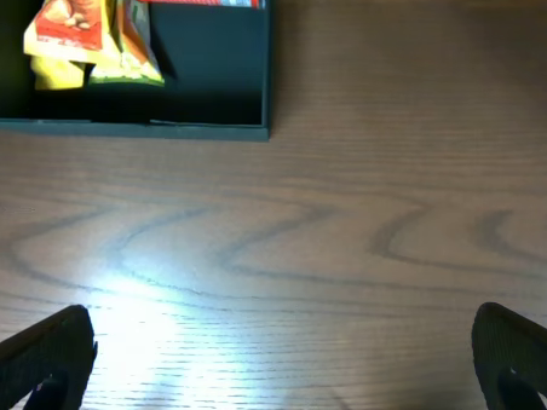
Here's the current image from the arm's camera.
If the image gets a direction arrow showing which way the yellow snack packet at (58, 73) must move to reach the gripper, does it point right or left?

right

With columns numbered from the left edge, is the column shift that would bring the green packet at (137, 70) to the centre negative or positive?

positive

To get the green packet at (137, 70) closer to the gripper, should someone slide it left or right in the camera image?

right

